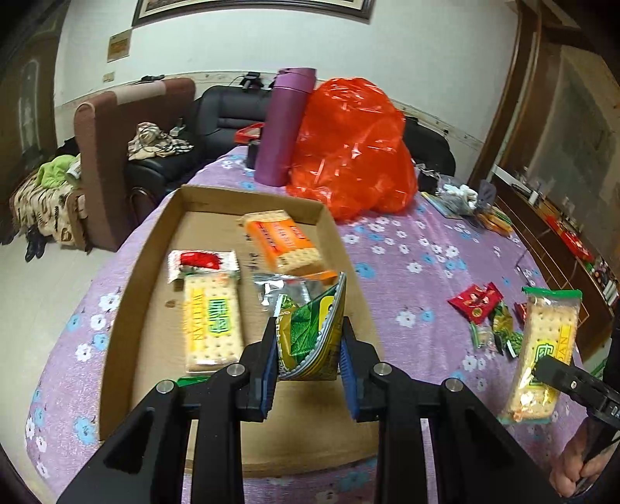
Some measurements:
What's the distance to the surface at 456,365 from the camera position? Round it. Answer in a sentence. That's 21 centimeters.
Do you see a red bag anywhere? Yep.
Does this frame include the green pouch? Yep.
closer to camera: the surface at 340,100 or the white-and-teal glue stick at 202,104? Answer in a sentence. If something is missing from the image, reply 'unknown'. unknown
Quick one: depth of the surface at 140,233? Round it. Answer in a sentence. Its depth is about 25 centimeters.
